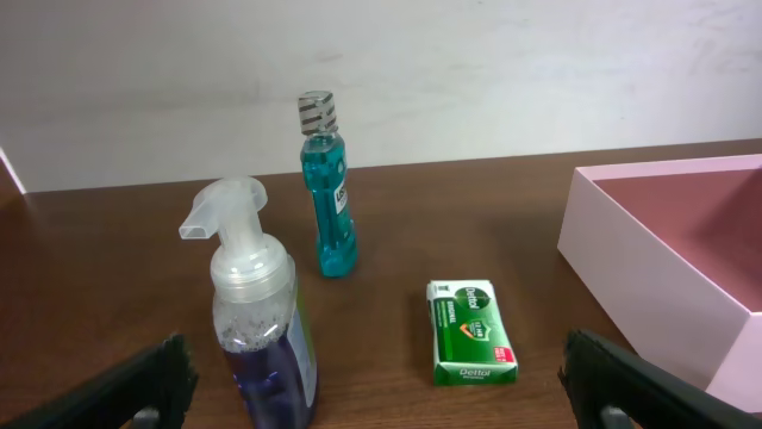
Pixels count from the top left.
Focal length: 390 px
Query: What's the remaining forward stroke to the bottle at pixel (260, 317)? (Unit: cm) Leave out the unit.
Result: 7.9
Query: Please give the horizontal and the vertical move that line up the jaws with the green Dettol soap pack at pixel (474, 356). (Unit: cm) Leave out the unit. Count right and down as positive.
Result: [6.3, 13.1]
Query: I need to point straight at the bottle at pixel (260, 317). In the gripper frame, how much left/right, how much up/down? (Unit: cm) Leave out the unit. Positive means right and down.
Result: [-6.0, 5.8]
